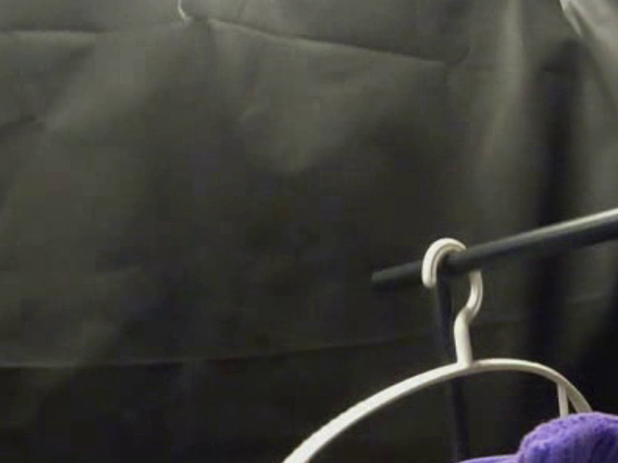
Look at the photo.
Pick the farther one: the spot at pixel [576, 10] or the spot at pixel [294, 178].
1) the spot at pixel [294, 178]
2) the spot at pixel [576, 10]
2
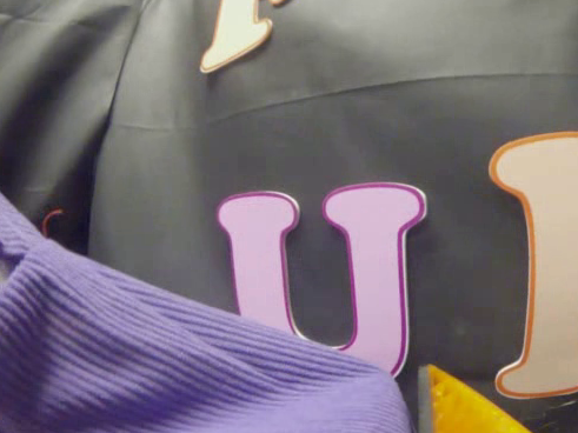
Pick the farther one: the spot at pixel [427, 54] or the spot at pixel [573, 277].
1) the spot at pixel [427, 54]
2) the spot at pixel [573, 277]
1
